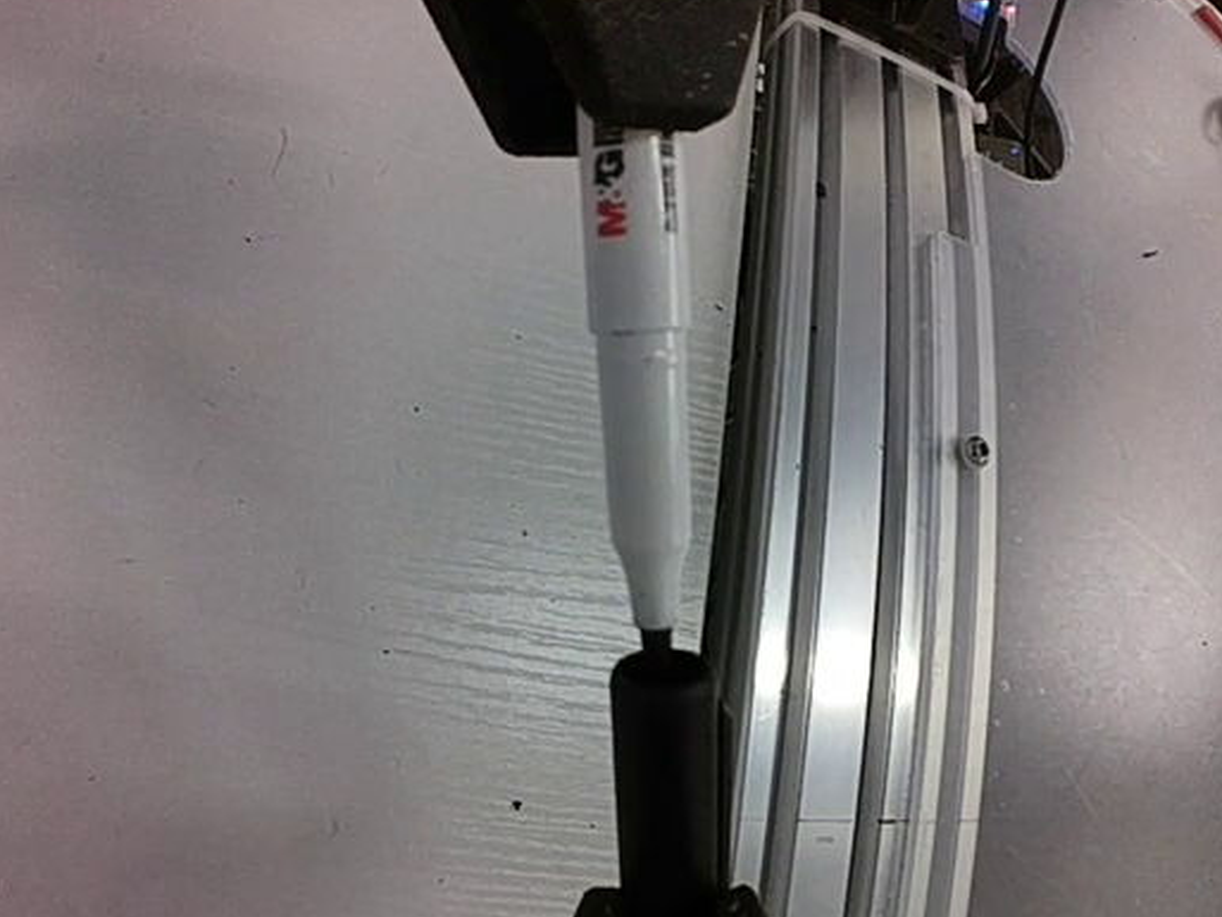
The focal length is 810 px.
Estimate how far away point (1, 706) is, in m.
0.147
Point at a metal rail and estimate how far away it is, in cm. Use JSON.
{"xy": [853, 663], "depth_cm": 23.1}
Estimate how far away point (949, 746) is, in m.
0.238
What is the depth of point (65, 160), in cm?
17.4
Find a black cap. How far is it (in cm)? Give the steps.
Position in the image: (663, 768)
Endpoints: (618, 820), (716, 817)
Span in pixels = √((716 − 618)² + (820 − 817)²) = 98 px
Real span ≈ 1.0 cm
Distance = focal length × real span / span in pixels = 810 × 1.0 / 98 = 8.3 cm
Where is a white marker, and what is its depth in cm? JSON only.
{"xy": [632, 279], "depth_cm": 7.1}
